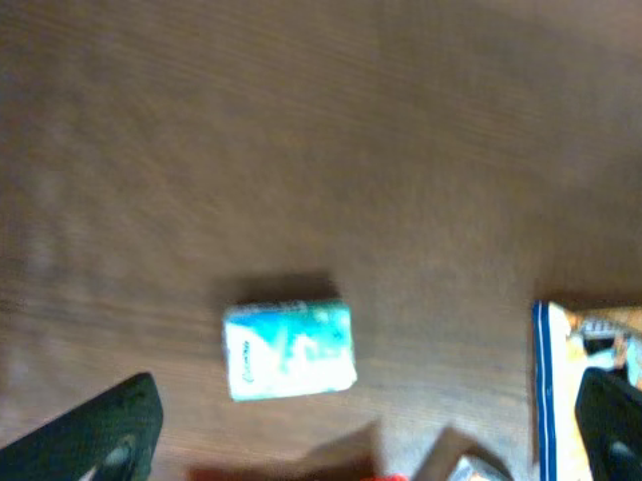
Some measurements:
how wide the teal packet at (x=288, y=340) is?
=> 7.5 centimeters
